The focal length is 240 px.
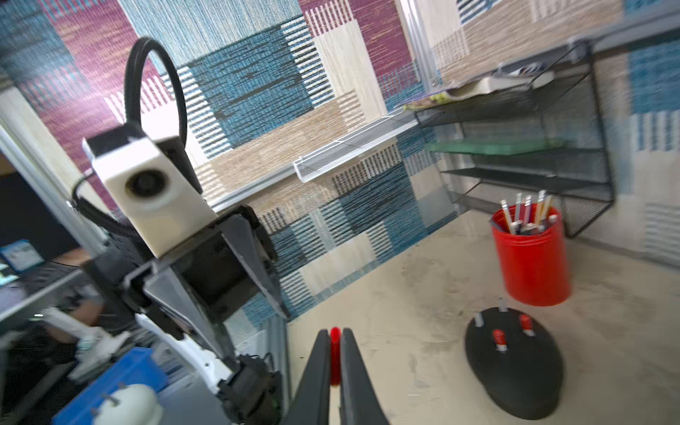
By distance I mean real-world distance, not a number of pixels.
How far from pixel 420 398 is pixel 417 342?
0.10m

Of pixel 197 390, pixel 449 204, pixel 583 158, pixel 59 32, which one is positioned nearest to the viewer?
pixel 583 158

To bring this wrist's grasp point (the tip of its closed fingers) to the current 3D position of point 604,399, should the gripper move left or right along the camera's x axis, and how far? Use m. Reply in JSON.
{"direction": "right", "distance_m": 0.359}

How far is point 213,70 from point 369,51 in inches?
17.08

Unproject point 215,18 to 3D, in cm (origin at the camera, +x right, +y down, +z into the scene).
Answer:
(-29.7, -44.1, 58.8)

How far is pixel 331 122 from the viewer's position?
71.3cm

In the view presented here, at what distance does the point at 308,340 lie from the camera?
0.64 meters

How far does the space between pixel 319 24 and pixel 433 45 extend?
12.88 inches

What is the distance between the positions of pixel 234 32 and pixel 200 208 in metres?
0.62

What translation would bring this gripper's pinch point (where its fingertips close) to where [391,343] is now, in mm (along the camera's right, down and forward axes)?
(122, 223, 430)

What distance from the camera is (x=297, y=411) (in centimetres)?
6.0

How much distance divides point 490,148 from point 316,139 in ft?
1.45

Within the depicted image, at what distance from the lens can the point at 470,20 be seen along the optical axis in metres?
0.55

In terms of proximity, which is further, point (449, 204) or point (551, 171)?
point (449, 204)

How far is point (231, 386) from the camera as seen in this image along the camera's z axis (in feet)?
1.39

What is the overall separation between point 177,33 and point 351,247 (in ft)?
2.34

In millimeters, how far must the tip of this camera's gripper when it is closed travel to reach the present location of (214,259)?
131

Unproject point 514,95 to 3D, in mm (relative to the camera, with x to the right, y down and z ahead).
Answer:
(304, -182, 407)

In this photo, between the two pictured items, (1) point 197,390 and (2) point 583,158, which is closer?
(2) point 583,158

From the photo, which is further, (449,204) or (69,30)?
(449,204)

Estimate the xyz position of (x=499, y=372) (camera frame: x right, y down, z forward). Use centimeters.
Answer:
(21.9, 20.2, 31.9)

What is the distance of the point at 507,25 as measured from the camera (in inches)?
19.31

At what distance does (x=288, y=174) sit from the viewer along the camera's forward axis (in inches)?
27.02

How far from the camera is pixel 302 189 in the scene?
731 millimetres

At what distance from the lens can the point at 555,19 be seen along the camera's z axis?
420 millimetres

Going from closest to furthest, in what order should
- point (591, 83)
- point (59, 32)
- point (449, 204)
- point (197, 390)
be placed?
point (591, 83) < point (59, 32) < point (197, 390) < point (449, 204)

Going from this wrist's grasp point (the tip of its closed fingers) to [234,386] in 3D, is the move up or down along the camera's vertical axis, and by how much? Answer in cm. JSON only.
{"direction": "down", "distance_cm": 24.0}
